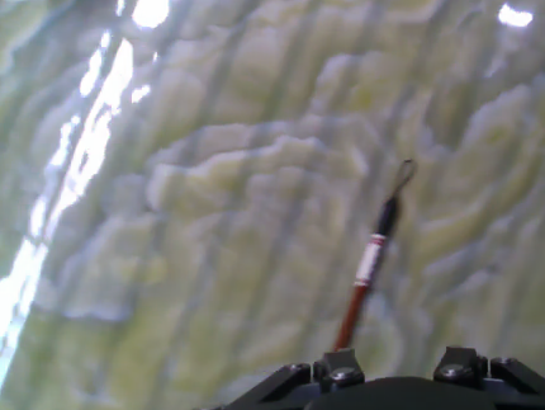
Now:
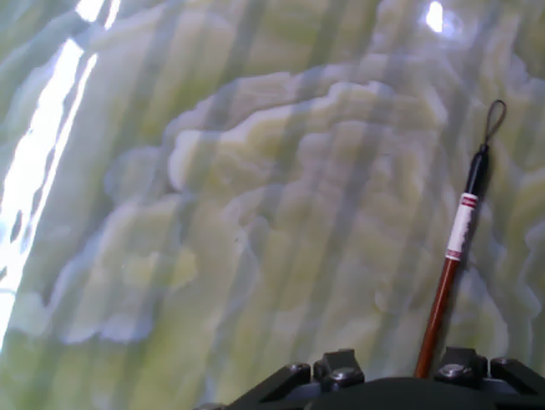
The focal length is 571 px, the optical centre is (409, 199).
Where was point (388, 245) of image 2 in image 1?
[316, 268]
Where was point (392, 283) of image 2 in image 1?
[312, 297]
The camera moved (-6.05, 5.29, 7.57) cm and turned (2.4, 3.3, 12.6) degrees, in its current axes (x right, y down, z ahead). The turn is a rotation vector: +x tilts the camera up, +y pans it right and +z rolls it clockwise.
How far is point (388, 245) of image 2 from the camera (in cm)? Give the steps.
In image 1: (316, 268)
Lens distortion: small
Corrected for the turn = (316, 268) rotated by (-2.4, -3.3, -12.6) degrees = (302, 316)
Shift in x = 302 − 388 = -86 px
Pixels from centre = 302 − 409 = -107 px
Depth = (focal length × move right − pixels from centre × move ahead) ÷ shift = (571 × (-6.05) − (-107) × 7.57) ÷ (-86) = (-3454.55 − (-809.99)) ÷ (-86) = -2644.56 ÷ (-86) = 30.8 cm
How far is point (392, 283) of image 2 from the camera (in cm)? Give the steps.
In image 1: (312, 297)
Lens distortion: small
Corrected for the turn = (312, 297) rotated by (-2.4, -3.3, -12.6) degrees = (304, 346)
Shift in x = 304 − 392 = -88 px
Pixels from centre = 304 − 409 = -105 px
Depth = (focal length × move right − pixels from centre × move ahead) ÷ shift = (571 × (-6.05) − (-105) × 7.57) ÷ (-88) = (-3454.55 − (-794.85)) ÷ (-88) = -2659.7 ÷ (-88) = 30.2 cm
